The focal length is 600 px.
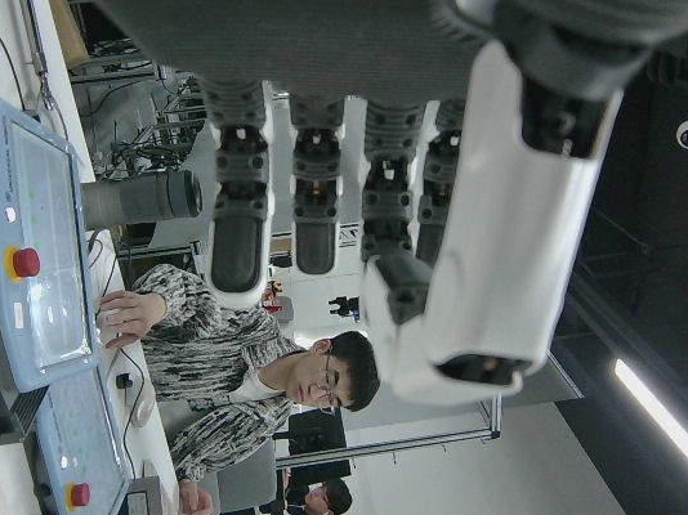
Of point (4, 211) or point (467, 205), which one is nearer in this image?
point (467, 205)

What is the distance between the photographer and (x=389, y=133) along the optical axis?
187 mm

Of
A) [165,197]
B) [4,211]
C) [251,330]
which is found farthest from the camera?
[251,330]

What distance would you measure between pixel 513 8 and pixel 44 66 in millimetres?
956

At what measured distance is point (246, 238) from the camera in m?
0.185

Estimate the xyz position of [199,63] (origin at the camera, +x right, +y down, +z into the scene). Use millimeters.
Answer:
(-22, -30, 90)

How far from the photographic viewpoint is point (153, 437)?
1.292 metres

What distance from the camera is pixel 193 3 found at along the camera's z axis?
0.078 m

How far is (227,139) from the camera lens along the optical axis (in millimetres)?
179

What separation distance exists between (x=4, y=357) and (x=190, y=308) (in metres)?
0.811

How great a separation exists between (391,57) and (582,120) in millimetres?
30

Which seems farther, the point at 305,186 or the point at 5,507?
the point at 5,507

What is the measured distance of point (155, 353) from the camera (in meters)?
1.495

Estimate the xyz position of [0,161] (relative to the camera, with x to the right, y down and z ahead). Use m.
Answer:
(-0.325, -0.091, 0.549)

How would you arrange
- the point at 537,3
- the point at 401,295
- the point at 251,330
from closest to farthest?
the point at 537,3, the point at 401,295, the point at 251,330

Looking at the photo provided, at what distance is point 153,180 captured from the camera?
82.2 cm

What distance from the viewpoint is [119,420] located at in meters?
1.052

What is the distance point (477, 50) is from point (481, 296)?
1.40 inches

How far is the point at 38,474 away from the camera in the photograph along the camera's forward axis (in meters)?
0.690

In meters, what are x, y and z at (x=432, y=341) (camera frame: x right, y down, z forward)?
(0.013, 0.013, 0.091)

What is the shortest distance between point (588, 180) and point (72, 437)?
0.798 meters

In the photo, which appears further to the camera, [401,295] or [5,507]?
[5,507]

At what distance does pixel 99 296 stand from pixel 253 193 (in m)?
0.913
